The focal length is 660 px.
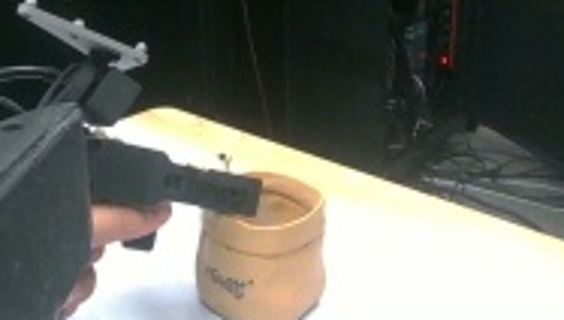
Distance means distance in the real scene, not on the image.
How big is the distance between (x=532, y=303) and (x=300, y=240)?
16.8 cm

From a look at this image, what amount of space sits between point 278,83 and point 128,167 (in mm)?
1347

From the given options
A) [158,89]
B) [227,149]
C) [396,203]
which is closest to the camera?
[396,203]

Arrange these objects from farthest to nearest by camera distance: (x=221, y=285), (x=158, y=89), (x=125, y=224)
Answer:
(x=158, y=89), (x=221, y=285), (x=125, y=224)

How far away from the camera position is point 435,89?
88.60 inches

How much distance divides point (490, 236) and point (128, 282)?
0.290 meters

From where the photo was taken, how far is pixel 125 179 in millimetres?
336

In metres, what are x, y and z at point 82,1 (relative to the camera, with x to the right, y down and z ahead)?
(-0.444, -0.355, 1.437)

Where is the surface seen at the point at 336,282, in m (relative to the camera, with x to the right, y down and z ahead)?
(0.038, 0.083, 0.463)

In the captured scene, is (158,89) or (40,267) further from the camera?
(158,89)

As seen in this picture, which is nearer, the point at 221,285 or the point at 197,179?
the point at 197,179

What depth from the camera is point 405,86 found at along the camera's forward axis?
2.067 m

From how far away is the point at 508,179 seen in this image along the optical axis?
2069 mm

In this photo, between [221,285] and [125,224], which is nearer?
[125,224]

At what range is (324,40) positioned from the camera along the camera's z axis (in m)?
1.727

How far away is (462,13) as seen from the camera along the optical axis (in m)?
2.177

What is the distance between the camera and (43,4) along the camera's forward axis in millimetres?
1373

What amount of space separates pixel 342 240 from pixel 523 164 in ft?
5.916

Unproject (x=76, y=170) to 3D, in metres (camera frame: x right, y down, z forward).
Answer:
(-0.029, 0.001, 0.095)

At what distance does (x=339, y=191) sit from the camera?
621 mm

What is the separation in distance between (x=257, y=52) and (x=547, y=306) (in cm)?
130.2

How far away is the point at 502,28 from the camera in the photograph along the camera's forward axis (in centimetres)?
204.6

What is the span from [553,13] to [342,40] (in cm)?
63.7
